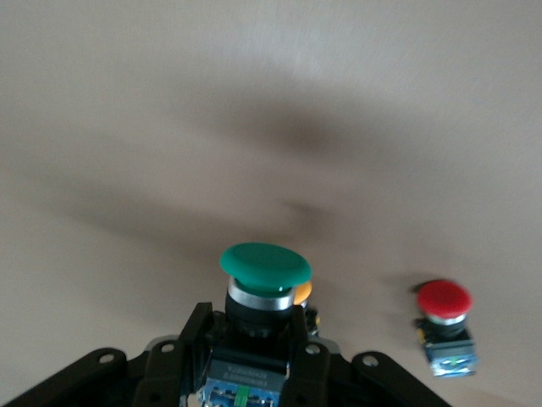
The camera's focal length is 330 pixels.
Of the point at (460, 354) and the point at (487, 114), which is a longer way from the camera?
point at (460, 354)
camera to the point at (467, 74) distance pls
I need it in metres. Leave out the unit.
0.216
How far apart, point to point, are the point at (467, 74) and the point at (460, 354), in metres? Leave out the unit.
0.212
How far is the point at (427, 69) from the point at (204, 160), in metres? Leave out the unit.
0.171
